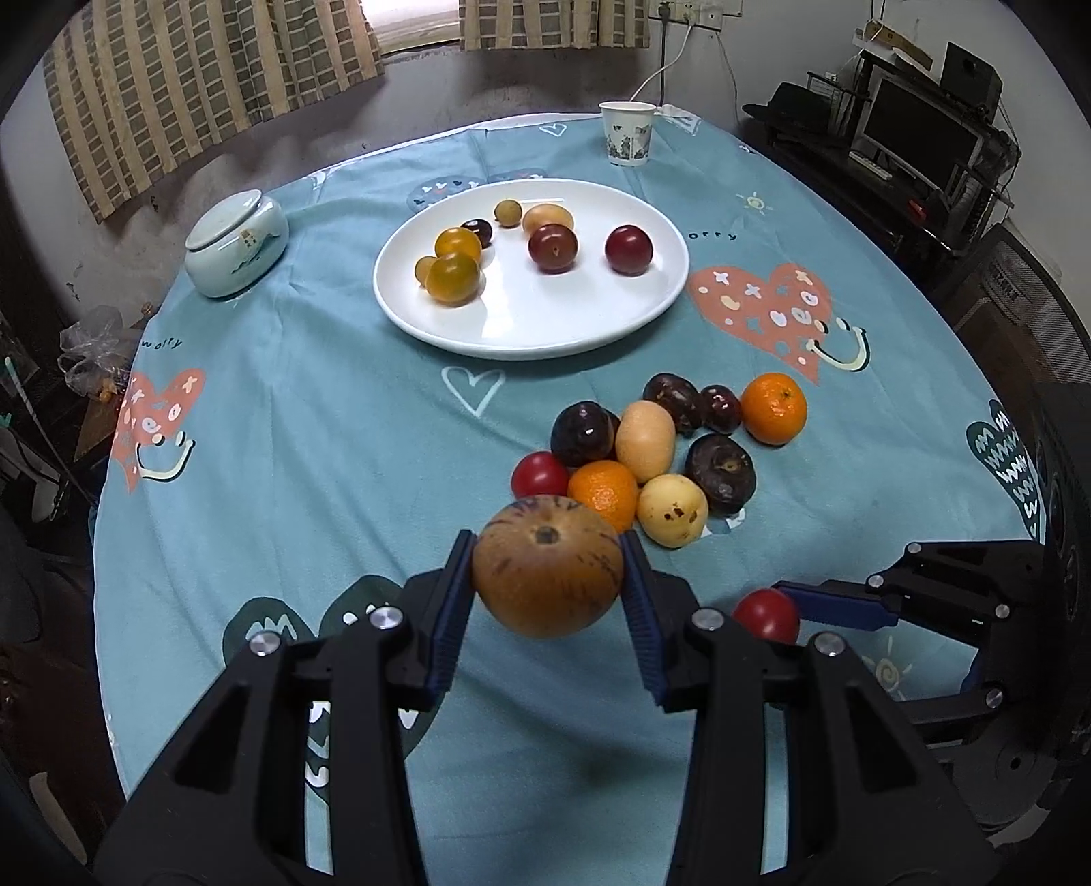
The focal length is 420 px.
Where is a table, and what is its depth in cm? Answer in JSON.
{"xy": [307, 423], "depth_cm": 26.5}
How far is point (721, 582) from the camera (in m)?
0.206
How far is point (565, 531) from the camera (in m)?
0.102
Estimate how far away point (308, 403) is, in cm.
27.3
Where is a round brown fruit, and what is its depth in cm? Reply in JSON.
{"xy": [549, 576], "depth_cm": 9.7}
